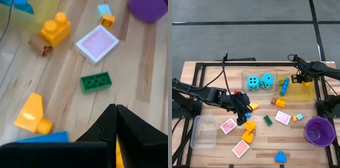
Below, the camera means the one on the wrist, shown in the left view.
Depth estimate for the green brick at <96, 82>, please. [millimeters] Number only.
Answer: 331
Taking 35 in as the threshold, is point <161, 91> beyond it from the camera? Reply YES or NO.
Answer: NO
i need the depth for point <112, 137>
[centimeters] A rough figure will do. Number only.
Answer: 6
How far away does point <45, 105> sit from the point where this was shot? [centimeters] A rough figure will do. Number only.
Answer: 32
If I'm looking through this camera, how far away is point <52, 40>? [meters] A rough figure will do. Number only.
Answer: 0.33
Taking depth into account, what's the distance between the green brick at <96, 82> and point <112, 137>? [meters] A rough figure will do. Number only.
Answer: 0.27
